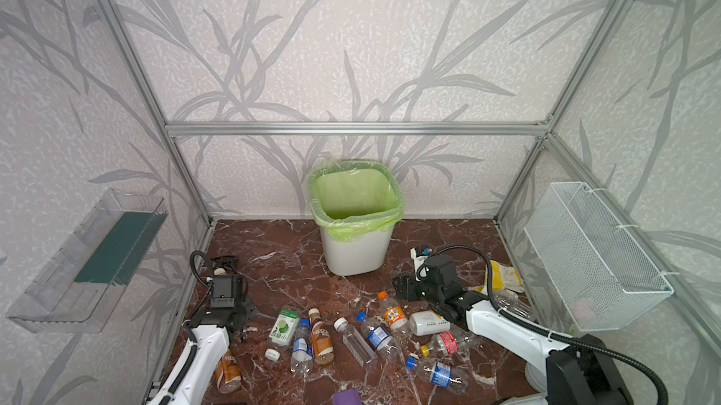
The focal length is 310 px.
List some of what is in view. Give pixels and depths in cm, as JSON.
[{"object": "purple pink silicone spatula", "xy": [349, 404], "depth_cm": 79.3}, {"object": "white trash bin", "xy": [359, 256], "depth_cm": 103.5}, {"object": "white wire mesh basket", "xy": [606, 280], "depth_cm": 63.9}]
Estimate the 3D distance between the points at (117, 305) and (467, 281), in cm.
98.8
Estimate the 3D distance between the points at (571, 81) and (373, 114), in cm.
55.7
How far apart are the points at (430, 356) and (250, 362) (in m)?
0.514
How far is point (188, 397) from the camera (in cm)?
44.0
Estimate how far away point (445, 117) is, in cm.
97.4
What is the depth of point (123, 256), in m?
0.645
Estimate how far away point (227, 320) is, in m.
0.592
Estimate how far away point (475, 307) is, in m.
0.614
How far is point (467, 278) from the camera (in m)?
1.061
